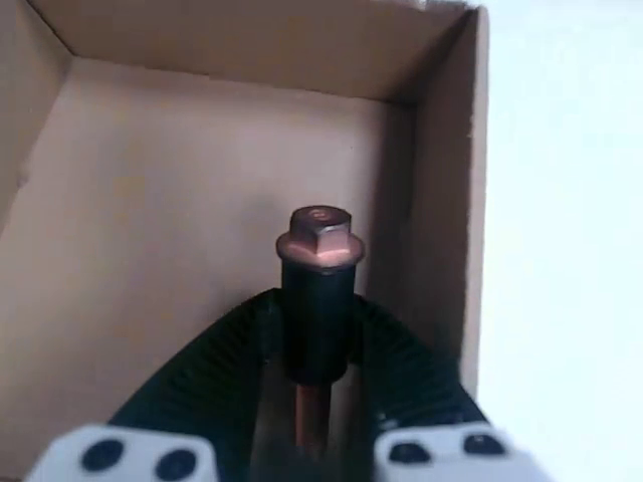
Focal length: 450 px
**Question:** Does the spot at pixel (430,272) sit beyond the 20 cm mark from the camera?
**Answer:** No.

**Question:** Is the spot at pixel (345,49) at less than 30 cm from the camera?
**Answer:** Yes.

**Question:** What is the distance between the camera and the spot at pixel (19,78)? Measure in centimetres.
**Answer:** 18.1 cm.

**Question:** Kindly provide the distance between the cardboard box located at (151,200) and the spot at pixel (11,436). Measure in centimetres.
**Answer:** 9.9 cm.

**Question:** Find which of the spot at pixel (235,112) and the spot at pixel (553,457) lies farther from the camera.
**Answer:** The spot at pixel (235,112).

**Question:** what is distance between the spot at pixel (430,272) and the spot at pixel (553,457)
Measure in centimetres.
**Answer:** 7.8 cm.

